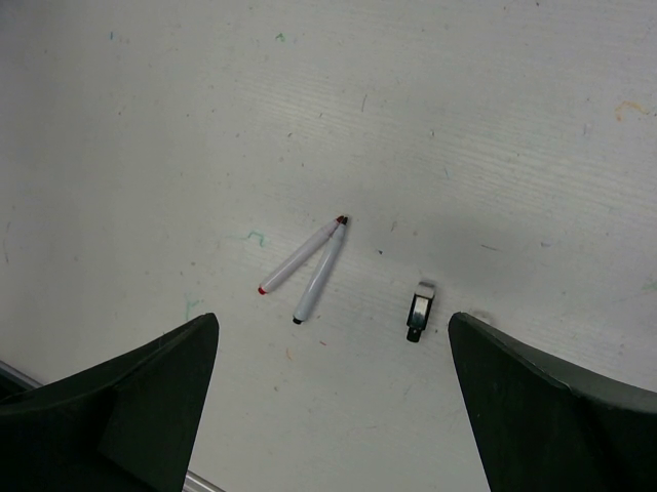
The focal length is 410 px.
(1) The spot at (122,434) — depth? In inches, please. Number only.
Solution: 3.2
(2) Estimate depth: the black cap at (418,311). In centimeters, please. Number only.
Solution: 26.6
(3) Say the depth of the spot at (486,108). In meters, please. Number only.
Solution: 0.249
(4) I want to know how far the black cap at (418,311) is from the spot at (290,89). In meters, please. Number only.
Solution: 0.180
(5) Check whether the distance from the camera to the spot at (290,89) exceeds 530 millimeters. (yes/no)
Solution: no
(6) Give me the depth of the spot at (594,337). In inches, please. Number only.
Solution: 9.6
